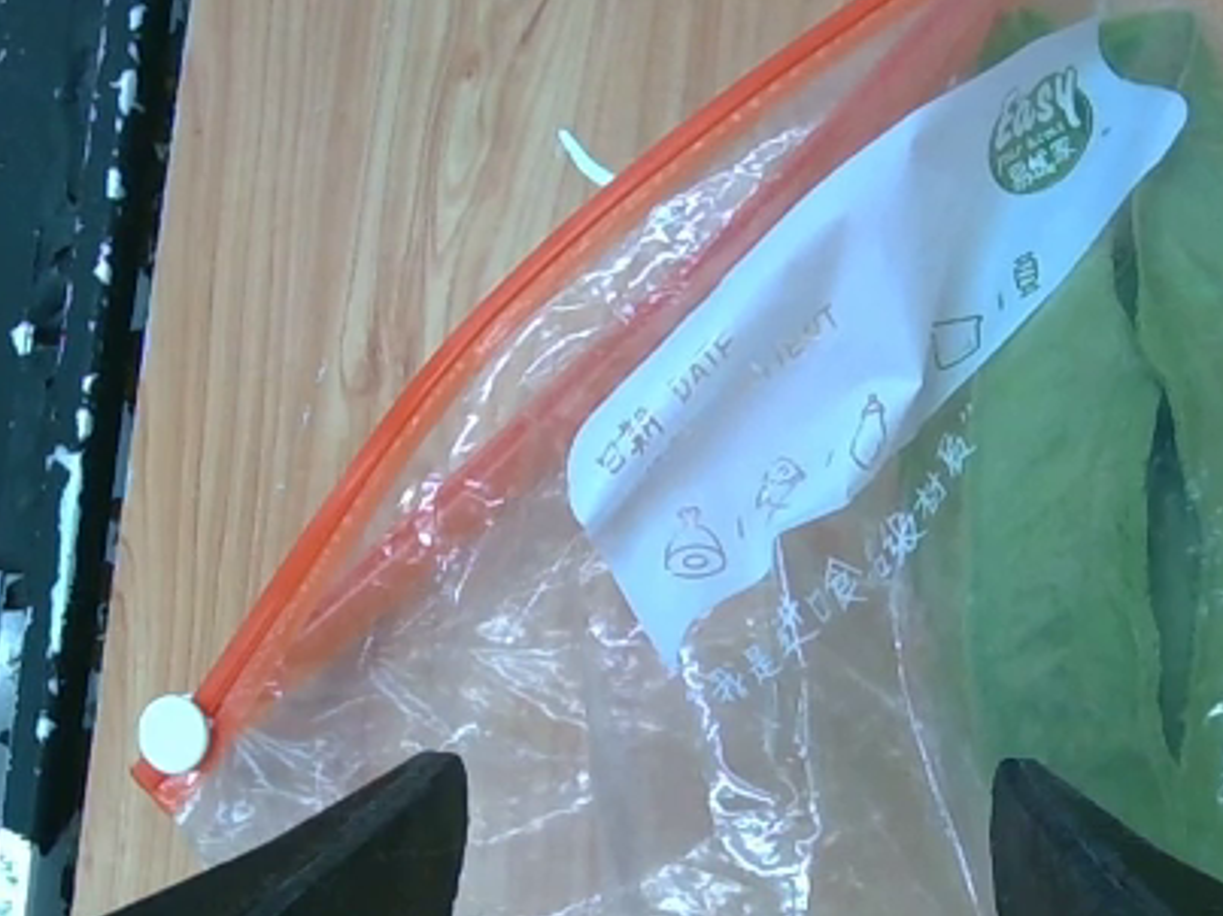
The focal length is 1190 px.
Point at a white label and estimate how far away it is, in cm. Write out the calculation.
Pixel: (908, 265)
Opposite edges: (772, 232), (944, 400)
Size in pixels = sqrt((944 - 772)^2 + (400 - 232)^2) = 240 px
Physical size ≈ 3.9 cm
Distance = focal length * physical size / size in pixels = 1190 * 3.9 / 240 = 19.3 cm
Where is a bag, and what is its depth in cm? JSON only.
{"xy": [987, 401], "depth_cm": 19.5}
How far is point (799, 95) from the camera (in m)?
0.21
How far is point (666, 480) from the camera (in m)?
0.20
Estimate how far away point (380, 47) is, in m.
0.27
